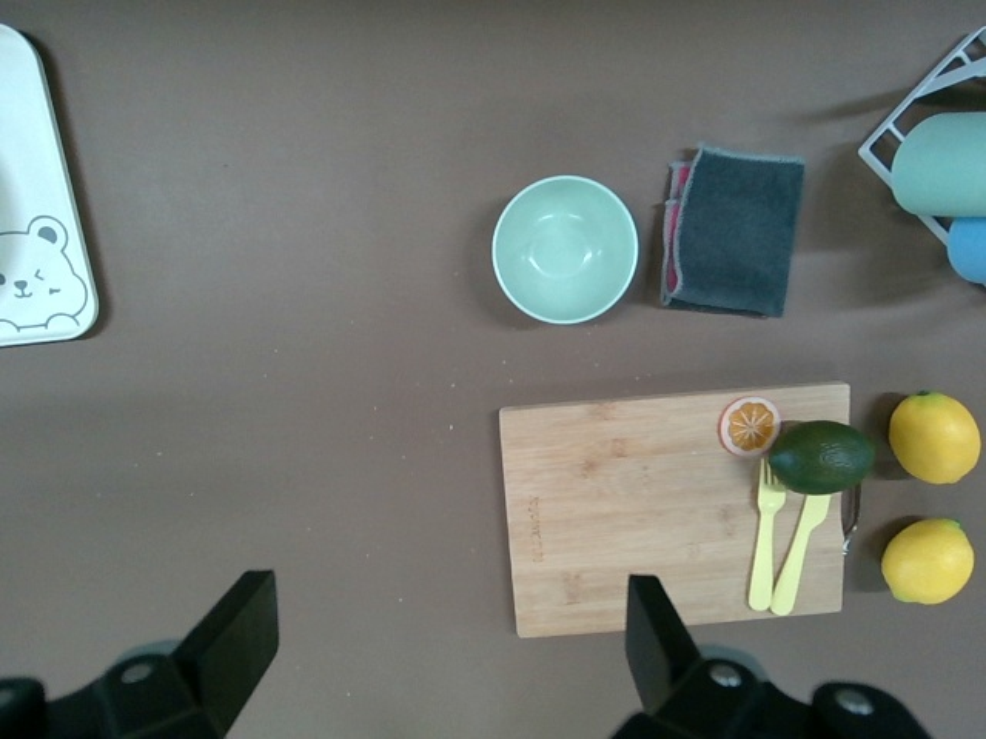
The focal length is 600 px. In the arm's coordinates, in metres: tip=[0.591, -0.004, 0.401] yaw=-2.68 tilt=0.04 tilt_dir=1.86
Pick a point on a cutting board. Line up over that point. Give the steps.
Cutting board: pixel (621, 488)
Going straight down, the gripper lands at: (484, 367)
Gap right in the image ≈ 0.129 m
Gap up in the image ≈ -0.117 m
Image right, in the arm's axes = (cos(yaw), sin(yaw)) = (cos(-2.68), sin(-2.68)) = (-0.895, -0.445)
Image up, in the arm's axes = (-sin(yaw), cos(yaw)) = (0.445, -0.895)
Move = gap right × image right + gap up × image up = 0.129 × (-0.895, -0.445) + (-0.117) × (0.445, -0.895) = (-0.168, 0.047) m
New position = tip + move = (0.591, -0.004) + (-0.168, 0.047) = (0.423, 0.043) m
Length of the move = √((-0.168)² + 0.047²) = 0.174 m
Already lined up (within 0.02 m)? 0.174 ≥ 0.02, so no
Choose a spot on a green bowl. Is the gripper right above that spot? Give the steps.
Green bowl: pixel (566, 231)
Going straight down, the gripper lands at: (484, 367)
Gap right in the image ≈ 0.074 m
Gap up in the image ≈ 0.123 m
Image right, in the arm's axes = (cos(yaw), sin(yaw)) = (cos(-2.68), sin(-2.68)) = (-0.895, -0.445)
Image up, in the arm's axes = (-sin(yaw), cos(yaw)) = (0.445, -0.895)
Move = gap right × image right + gap up × image up = 0.074 × (-0.895, -0.445) + 0.123 × (0.445, -0.895) = (-0.011, -0.143) m
New position = tip + move = (0.591, -0.004) + (-0.011, -0.143) = (0.580, -0.147) m
Length of the move = √((-0.011)² + (-0.143)²) = 0.143 m
Lined up (within 0.02 m)? 0.143 ≥ 0.02, so no
